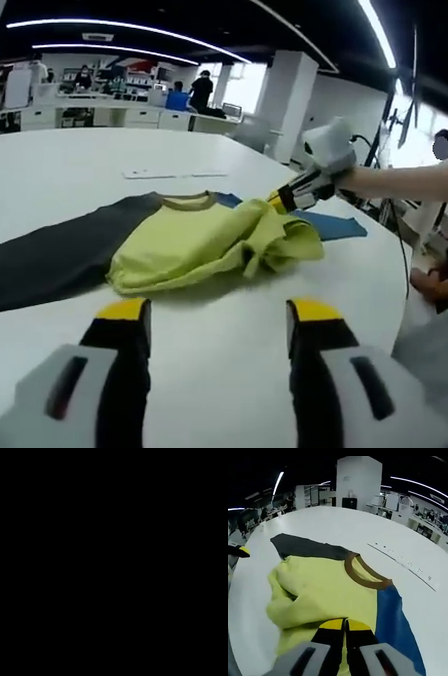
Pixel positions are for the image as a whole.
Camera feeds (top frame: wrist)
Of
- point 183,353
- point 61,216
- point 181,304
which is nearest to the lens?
point 183,353

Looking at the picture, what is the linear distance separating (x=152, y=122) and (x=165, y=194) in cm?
209.9

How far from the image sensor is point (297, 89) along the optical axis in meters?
3.62

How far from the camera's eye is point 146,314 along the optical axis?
95mm

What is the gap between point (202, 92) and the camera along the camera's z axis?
391.9 cm

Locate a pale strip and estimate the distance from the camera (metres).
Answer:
[176,174], 0.521 metres

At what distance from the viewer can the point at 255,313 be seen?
233mm

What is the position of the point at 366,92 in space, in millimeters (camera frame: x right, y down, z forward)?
(3330, -2921, 3489)

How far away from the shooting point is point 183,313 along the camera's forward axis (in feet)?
0.69

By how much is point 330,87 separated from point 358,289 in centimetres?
561.4

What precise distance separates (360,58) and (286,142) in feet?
8.33

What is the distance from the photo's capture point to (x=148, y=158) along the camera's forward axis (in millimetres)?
572

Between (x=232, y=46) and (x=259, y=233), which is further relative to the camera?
(x=232, y=46)

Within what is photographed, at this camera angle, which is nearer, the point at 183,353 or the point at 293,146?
the point at 183,353

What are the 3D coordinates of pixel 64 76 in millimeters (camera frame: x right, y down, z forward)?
(-4211, -3817, 3503)

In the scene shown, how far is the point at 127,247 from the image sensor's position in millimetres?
255

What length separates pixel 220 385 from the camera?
15.1cm

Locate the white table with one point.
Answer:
(1, 185)

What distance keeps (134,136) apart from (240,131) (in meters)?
2.39
